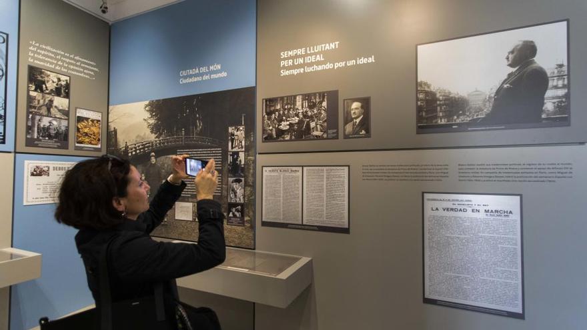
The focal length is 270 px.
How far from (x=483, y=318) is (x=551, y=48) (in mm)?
1634

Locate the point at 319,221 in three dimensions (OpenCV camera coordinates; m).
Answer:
(0.20, 0.43, 2.06)

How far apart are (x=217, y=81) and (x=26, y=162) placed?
5.90 ft

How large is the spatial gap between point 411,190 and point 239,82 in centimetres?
165

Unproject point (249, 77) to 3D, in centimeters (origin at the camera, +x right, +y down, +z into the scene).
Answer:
(-38, -76, 235)

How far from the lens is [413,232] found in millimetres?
1809

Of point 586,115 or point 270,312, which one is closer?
point 586,115

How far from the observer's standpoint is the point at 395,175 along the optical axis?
1859 mm

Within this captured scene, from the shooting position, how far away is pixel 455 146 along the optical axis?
67.8 inches

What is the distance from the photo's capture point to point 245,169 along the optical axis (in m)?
2.33

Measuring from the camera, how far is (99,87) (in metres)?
2.95

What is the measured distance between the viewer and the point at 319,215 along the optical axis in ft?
6.77

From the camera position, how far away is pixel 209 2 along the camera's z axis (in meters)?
2.53

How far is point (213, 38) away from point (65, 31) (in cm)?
149

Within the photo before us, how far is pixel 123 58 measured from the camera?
2973 mm

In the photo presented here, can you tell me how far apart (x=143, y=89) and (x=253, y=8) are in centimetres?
145

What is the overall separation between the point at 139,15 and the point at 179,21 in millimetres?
592

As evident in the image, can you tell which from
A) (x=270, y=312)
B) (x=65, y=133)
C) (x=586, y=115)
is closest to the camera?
(x=586, y=115)

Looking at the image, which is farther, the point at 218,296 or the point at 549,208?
the point at 218,296

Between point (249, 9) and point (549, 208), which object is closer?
point (549, 208)

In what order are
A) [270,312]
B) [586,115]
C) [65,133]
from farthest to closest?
1. [65,133]
2. [270,312]
3. [586,115]

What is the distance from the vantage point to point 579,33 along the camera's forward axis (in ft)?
4.90

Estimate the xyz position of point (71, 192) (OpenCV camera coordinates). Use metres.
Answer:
(-0.81, 0.10, 0.99)
